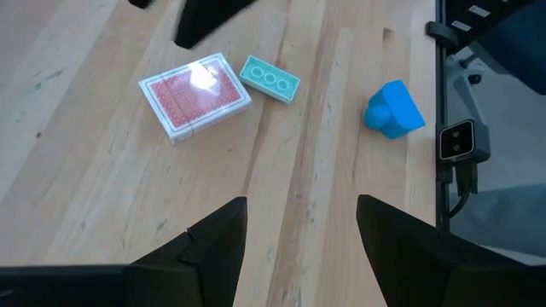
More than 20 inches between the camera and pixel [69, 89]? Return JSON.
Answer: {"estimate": false}
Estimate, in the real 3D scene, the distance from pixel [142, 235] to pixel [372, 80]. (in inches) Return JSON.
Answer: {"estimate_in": 12.7}
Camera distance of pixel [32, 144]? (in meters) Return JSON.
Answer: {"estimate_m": 0.237}
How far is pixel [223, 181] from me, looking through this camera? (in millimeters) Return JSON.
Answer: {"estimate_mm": 272}
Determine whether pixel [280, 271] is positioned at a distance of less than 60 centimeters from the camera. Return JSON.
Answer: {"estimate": true}
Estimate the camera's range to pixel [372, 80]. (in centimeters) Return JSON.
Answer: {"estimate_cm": 36.4}
